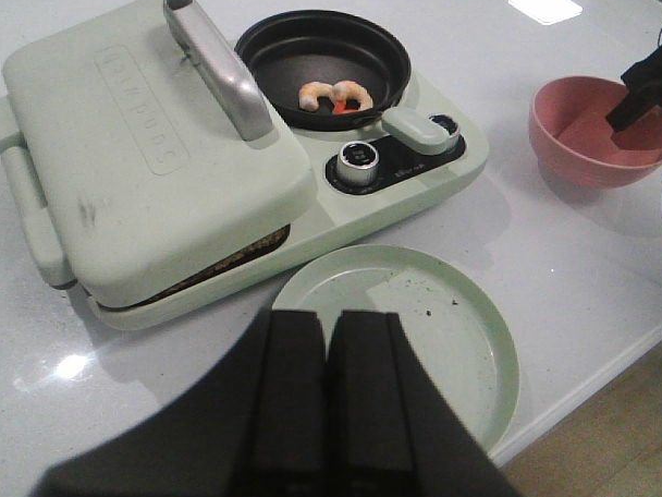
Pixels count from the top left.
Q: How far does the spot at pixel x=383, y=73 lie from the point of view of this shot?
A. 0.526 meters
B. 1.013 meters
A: A
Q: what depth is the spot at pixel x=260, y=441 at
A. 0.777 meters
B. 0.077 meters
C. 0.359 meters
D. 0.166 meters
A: B
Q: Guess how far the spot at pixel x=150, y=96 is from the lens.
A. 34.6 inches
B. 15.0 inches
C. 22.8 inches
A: B
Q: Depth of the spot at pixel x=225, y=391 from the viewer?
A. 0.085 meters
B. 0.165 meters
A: A
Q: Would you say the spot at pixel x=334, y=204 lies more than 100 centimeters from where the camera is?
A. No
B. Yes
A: A
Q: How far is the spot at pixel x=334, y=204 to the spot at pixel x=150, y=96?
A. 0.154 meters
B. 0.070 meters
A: A
